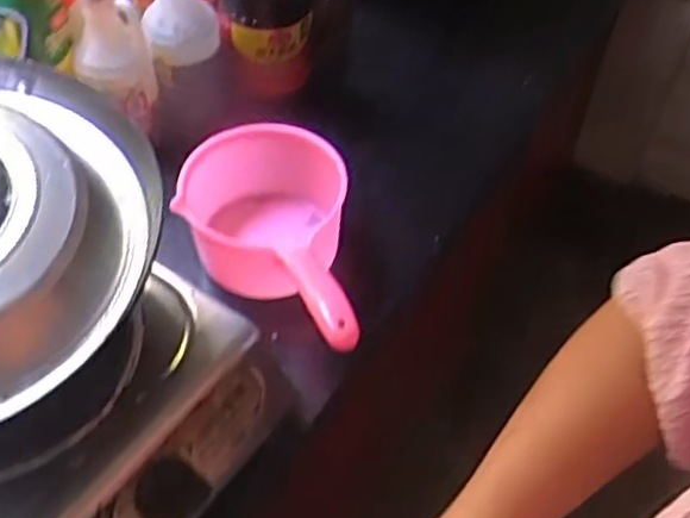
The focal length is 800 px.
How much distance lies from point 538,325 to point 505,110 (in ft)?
1.618

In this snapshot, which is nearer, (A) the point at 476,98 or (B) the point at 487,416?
(A) the point at 476,98

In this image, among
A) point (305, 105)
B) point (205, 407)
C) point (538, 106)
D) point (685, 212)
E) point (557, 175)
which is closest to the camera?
point (205, 407)

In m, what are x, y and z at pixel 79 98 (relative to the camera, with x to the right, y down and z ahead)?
(-0.222, -0.134, 0.673)

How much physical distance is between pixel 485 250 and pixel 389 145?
0.317 m

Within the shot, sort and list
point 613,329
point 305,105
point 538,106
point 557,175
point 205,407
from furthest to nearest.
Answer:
point 557,175, point 538,106, point 305,105, point 205,407, point 613,329

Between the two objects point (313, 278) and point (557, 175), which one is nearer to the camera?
point (313, 278)

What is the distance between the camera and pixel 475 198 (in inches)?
47.42

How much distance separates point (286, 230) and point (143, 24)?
0.901 feet

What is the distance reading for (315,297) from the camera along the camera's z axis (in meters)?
0.697

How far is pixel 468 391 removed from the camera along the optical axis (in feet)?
4.745

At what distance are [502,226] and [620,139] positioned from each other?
0.300 metres

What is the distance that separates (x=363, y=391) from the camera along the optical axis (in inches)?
53.51

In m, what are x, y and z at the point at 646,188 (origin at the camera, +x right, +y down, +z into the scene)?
(0.533, -0.124, 1.420)

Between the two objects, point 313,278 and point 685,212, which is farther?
point 685,212

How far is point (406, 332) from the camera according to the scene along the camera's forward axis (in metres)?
1.339

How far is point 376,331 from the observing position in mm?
1315

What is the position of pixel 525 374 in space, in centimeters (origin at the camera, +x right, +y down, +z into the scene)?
(33.0, 21.2, 147.0)

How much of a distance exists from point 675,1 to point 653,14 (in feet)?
0.119

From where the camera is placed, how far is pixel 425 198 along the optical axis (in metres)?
1.161

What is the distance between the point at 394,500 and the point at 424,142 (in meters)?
0.686

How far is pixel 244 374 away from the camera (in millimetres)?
670

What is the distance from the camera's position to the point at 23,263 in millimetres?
543
